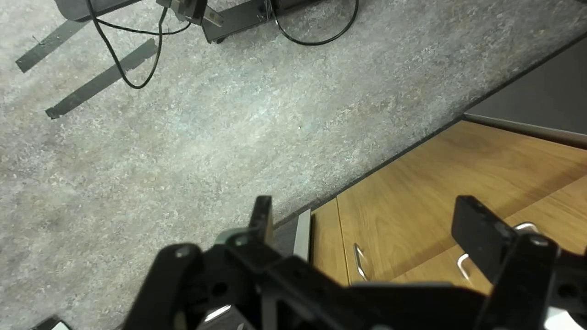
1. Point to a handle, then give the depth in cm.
(x=459, y=262), 46.1 cm
